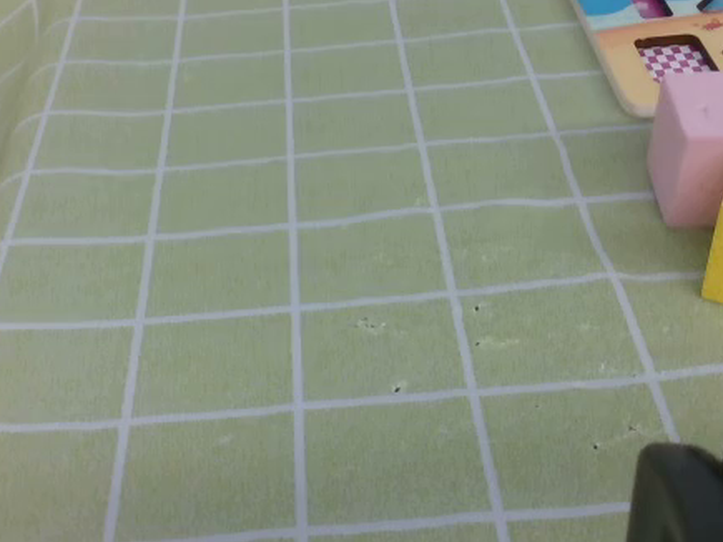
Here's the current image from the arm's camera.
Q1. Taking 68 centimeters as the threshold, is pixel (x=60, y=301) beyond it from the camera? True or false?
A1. false

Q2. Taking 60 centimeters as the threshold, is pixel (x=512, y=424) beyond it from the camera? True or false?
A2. false

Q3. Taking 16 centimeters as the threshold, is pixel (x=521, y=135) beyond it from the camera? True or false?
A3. true

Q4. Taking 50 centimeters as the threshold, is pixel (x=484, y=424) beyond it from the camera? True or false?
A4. false

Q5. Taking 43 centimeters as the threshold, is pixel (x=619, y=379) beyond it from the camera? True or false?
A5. false

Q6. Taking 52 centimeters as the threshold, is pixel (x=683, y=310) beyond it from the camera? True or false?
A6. false

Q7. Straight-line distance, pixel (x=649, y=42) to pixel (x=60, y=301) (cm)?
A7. 26.3

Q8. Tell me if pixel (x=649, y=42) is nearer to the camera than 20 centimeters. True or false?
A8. false

